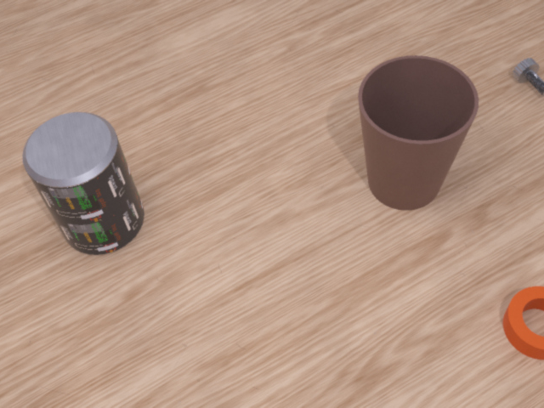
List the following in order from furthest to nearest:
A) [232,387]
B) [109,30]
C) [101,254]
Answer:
[109,30] → [101,254] → [232,387]

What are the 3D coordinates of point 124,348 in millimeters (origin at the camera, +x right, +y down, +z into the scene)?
(-118, 116, 563)

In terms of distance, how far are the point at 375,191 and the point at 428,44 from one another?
0.20 m

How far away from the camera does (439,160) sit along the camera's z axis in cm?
55.0

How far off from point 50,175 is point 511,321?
1.194 ft

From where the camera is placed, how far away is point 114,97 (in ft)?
2.35

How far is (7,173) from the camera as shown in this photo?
26.37 inches

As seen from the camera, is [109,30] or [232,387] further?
[109,30]

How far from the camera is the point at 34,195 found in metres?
0.65

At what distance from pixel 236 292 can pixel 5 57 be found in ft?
1.28

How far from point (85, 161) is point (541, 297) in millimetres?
363

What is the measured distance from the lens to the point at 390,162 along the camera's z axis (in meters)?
0.56

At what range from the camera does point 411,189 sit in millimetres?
586

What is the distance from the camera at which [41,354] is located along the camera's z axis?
1.850 feet

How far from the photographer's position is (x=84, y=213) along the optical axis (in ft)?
1.82

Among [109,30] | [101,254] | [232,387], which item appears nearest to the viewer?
[232,387]

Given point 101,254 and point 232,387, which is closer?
point 232,387

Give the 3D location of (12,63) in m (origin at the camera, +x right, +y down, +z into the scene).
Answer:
(-0.279, -0.151, 0.754)

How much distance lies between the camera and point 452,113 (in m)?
0.59

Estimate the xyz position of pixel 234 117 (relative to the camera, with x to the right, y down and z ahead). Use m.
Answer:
(-0.037, -0.085, 0.693)

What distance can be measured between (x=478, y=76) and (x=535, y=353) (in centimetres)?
29.4

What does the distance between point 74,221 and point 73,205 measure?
2.4 cm
